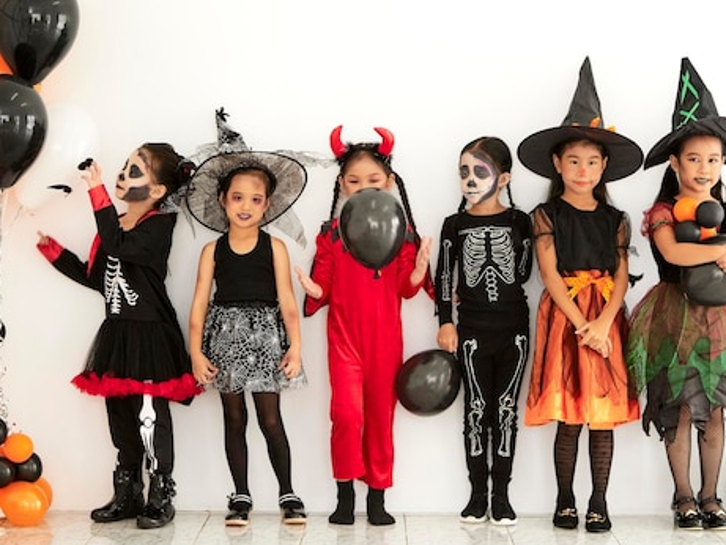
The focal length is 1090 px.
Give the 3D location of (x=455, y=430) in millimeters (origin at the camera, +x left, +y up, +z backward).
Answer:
(-331, -563, -3865)

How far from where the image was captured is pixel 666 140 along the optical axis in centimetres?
358

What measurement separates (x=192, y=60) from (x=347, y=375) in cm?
125

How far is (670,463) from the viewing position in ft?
12.1

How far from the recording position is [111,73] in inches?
154

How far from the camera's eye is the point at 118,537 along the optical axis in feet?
11.6

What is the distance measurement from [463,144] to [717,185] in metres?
0.89

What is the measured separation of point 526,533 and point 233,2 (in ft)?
6.93

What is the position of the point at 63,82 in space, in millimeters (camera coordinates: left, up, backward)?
(1065, 675, -3905)

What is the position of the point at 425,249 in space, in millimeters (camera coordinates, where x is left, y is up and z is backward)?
(-207, 75, -3570)

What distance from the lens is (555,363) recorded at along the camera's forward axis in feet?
11.9

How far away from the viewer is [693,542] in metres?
3.48

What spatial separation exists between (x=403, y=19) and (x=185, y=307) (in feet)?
4.24

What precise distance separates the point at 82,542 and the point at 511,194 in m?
1.86

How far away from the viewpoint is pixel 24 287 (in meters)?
3.90

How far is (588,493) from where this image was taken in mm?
3858

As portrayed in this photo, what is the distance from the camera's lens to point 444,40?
3.89m

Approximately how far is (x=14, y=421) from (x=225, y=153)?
4.00 ft
